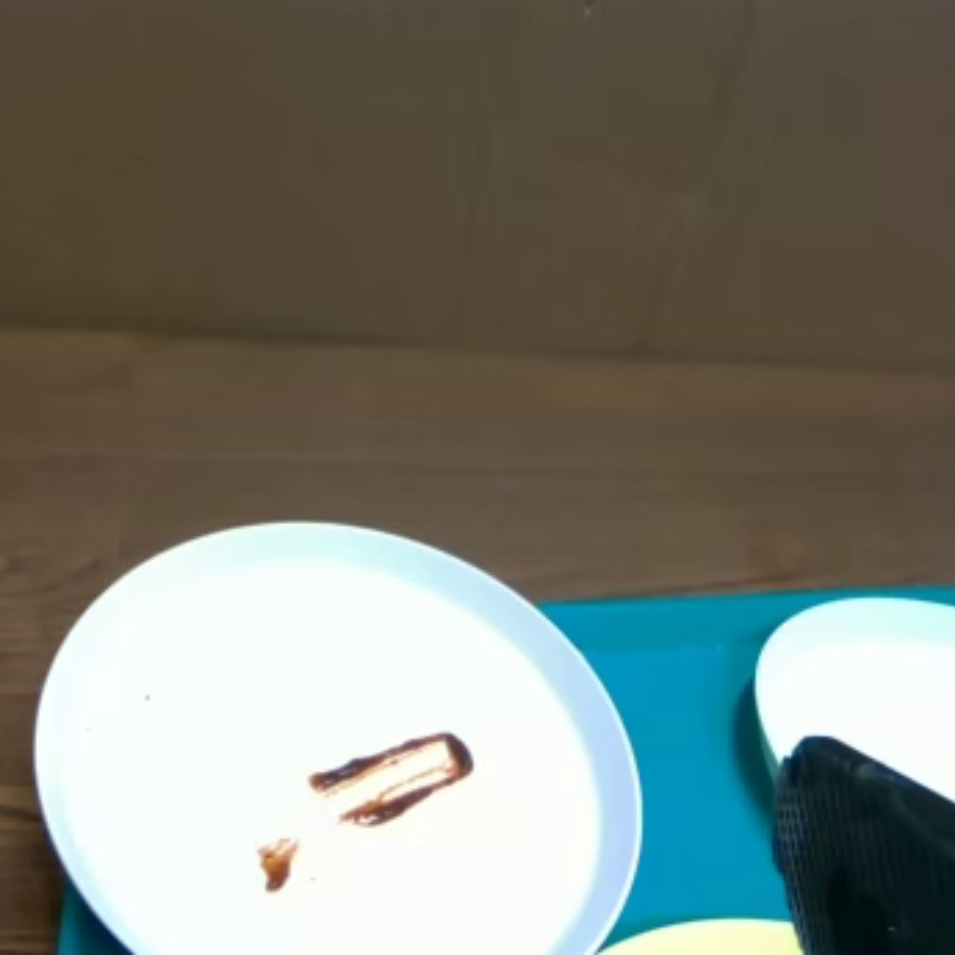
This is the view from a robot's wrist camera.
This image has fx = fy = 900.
> Figure out whether the white plate at 300,646 lies left or right of the hand.
left
> Figure out whether the teal tray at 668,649 lies left or right of the hand.
right
> After a 10 centimeters push forward along its pointing axis, is the end effector still shy of the white plate at 300,646? True or false?
true
> Approach-axis distance from fingertips to the teal tray, please. Measure in centimetres.
22.1 centimeters
